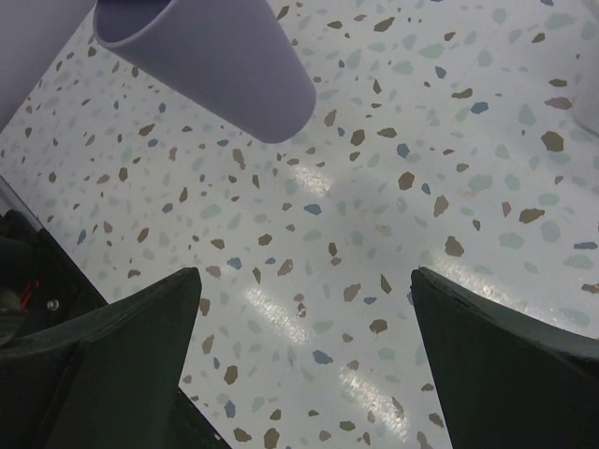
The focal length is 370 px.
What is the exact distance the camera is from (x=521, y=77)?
0.34 metres

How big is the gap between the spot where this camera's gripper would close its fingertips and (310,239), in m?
0.23

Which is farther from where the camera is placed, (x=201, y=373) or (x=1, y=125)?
(x=1, y=125)

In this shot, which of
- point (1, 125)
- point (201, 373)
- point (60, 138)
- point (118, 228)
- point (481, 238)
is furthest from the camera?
point (1, 125)

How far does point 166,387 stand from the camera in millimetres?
114

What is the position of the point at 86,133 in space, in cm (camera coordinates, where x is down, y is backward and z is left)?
(-14.1, -52.9, 32.0)

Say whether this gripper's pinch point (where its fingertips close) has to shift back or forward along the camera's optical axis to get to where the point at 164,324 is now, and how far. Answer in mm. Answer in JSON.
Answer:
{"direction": "back", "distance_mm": 36}

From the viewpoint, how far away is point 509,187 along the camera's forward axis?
12.76 inches

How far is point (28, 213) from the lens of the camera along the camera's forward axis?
0.53 meters

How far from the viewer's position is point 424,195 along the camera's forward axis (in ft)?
1.14

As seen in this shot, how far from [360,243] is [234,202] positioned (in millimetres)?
153

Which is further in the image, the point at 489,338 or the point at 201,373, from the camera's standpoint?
the point at 201,373

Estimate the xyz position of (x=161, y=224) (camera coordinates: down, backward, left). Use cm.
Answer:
(-0.7, -44.3, 17.5)

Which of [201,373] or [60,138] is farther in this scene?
[60,138]

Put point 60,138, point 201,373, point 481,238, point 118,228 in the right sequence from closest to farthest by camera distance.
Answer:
point 481,238 < point 201,373 < point 118,228 < point 60,138

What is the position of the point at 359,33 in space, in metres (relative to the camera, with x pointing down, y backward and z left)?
(-0.224, -0.416, -0.060)

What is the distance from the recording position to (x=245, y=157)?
0.43 metres

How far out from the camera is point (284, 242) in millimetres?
383

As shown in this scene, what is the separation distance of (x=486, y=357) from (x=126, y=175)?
495 mm

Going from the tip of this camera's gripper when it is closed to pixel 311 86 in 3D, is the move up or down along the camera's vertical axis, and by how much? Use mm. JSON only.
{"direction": "up", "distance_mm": 122}

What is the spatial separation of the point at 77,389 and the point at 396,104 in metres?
0.37

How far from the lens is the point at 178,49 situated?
177 mm

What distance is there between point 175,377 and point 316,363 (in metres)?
0.24

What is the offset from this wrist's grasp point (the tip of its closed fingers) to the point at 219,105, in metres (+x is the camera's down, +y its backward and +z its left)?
(-0.094, -0.074, 0.052)

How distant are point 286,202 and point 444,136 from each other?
0.17 meters

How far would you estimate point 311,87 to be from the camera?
0.27m

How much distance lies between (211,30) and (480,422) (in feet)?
0.63
